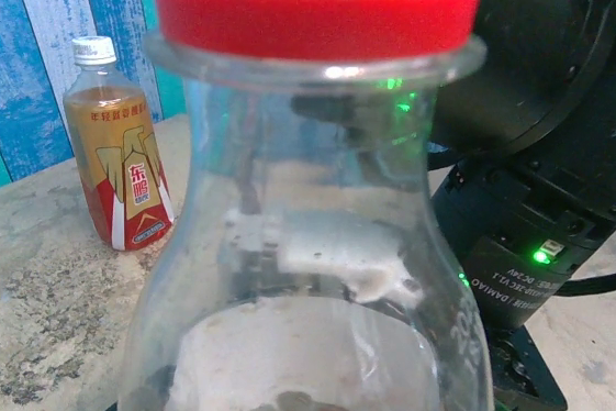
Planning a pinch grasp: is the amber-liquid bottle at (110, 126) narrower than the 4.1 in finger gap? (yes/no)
yes

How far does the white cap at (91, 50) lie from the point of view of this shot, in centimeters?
33 cm

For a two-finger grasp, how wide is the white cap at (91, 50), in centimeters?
2 cm

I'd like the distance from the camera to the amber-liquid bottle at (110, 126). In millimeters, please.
347 mm

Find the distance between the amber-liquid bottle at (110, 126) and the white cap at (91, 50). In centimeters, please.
6 cm

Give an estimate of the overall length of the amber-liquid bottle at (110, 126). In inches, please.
7 in

